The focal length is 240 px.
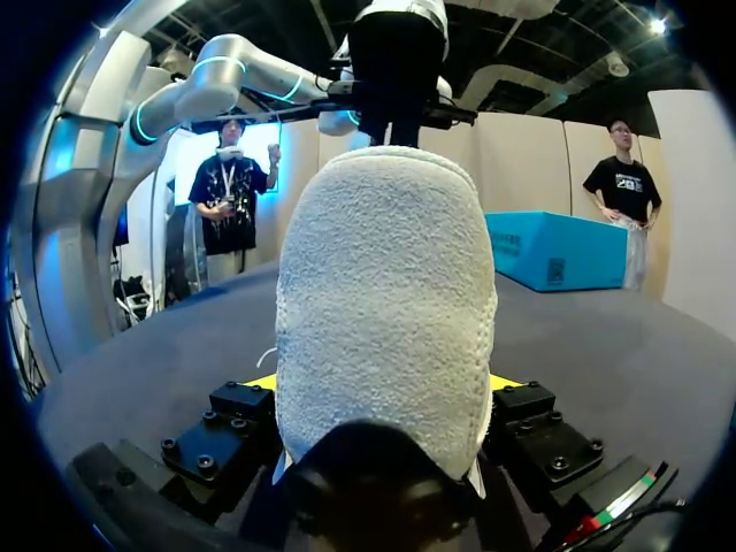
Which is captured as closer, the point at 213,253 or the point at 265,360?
the point at 265,360

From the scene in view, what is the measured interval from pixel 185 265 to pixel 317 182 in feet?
8.701

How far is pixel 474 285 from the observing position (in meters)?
0.066

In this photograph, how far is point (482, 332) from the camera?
0.065 metres

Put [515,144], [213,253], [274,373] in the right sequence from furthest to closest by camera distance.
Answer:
[515,144] → [213,253] → [274,373]

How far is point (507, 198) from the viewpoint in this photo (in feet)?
5.437

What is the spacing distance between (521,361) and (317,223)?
7.68 inches

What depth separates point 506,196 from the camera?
5.429 feet

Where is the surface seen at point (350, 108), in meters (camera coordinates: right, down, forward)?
(-0.029, -0.149, 0.166)

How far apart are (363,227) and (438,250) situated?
21 millimetres

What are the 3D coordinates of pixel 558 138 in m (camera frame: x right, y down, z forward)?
(1.455, -1.205, 1.349)

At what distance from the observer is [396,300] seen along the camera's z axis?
0.203ft

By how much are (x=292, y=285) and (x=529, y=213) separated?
0.448 m

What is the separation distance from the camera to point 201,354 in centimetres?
17.8

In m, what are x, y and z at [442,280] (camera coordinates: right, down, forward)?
(0.016, -0.001, 0.064)

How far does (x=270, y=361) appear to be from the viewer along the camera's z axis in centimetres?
18.4

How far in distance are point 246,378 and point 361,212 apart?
0.537ft

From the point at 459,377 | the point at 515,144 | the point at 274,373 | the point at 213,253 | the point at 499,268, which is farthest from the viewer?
the point at 515,144

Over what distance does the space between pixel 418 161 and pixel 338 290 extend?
0.046m

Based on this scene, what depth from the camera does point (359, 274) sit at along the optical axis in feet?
0.209

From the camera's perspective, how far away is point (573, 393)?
12.2 centimetres

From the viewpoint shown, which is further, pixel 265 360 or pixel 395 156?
pixel 265 360

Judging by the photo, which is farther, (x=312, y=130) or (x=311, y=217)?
(x=312, y=130)
